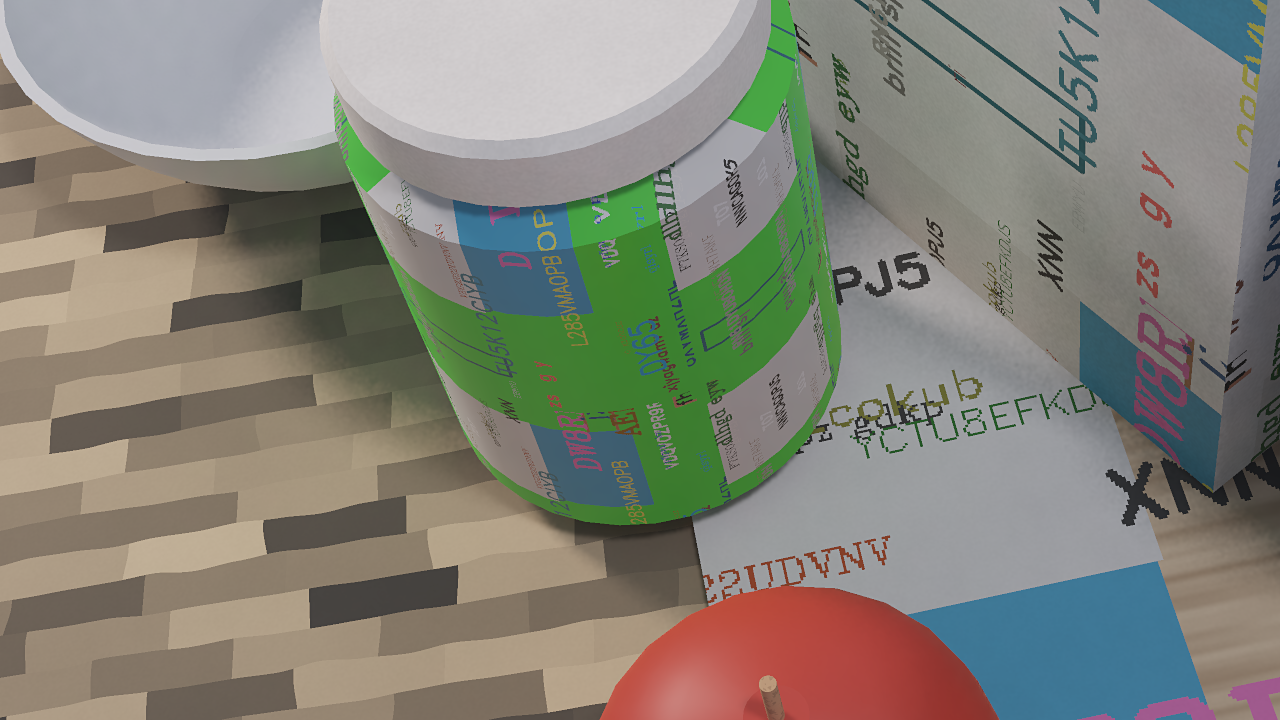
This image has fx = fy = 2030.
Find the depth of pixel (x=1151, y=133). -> 309 mm
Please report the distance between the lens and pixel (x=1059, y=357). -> 384 mm
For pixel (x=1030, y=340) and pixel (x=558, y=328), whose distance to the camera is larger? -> Pixel (x=1030, y=340)
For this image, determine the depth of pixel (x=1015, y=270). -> 378 mm
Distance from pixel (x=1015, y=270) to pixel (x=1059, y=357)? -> 20 mm
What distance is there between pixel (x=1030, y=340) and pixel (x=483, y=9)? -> 136 mm
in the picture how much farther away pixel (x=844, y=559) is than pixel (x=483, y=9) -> 58 mm
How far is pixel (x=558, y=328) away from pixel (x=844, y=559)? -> 79 mm
